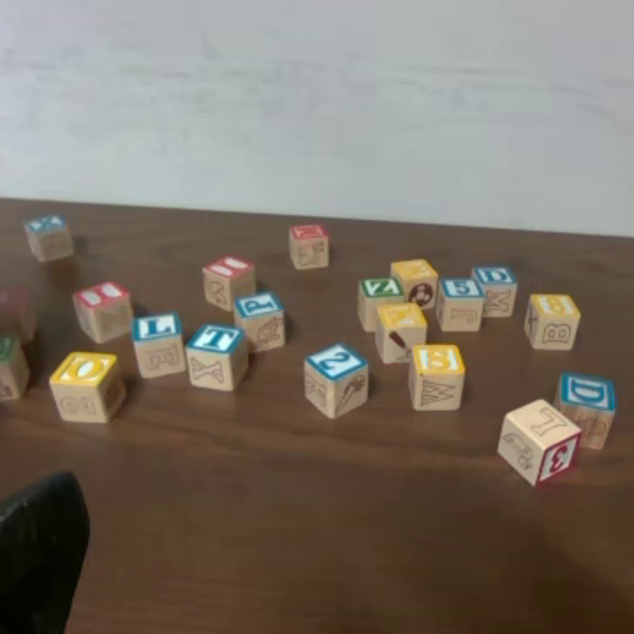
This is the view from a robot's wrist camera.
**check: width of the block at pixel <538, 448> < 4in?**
yes

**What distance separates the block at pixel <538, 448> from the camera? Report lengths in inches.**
about 11.6in

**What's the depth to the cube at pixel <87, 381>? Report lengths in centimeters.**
about 32.5cm

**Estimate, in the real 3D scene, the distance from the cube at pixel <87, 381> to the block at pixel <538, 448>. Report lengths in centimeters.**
about 25.2cm

